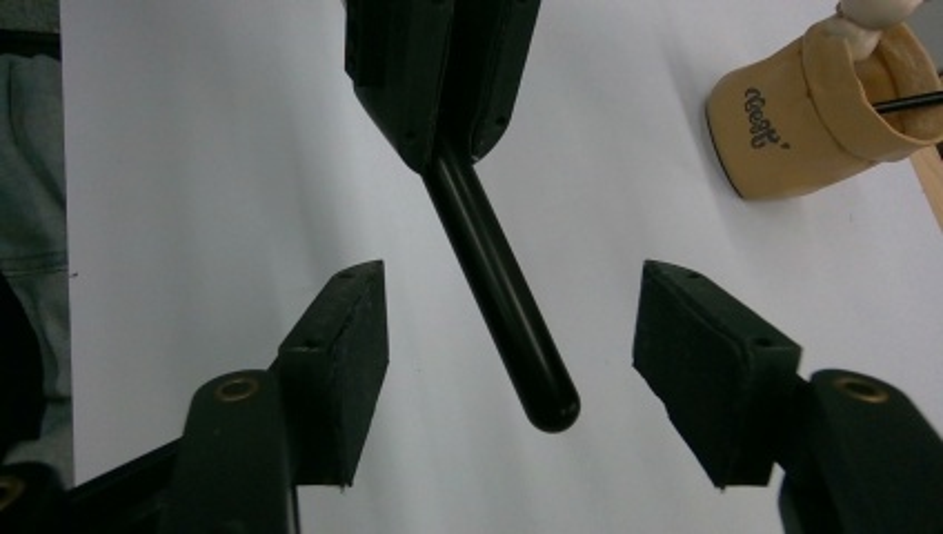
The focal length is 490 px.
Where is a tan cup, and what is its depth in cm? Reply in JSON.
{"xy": [799, 132], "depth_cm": 23.6}
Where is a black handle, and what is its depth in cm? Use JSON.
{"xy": [534, 366], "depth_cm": 10.2}
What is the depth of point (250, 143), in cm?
19.0
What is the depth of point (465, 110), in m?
0.109
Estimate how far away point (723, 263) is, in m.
0.260
